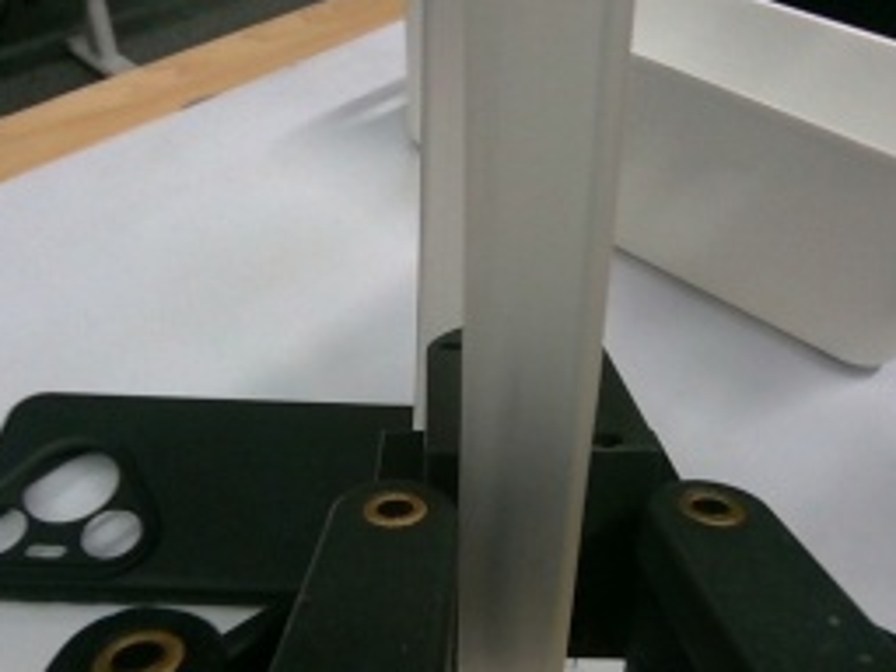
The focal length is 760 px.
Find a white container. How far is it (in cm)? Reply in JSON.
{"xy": [838, 155], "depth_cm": 26.5}
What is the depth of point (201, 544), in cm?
23.4
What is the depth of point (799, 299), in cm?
31.1
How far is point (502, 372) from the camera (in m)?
0.070
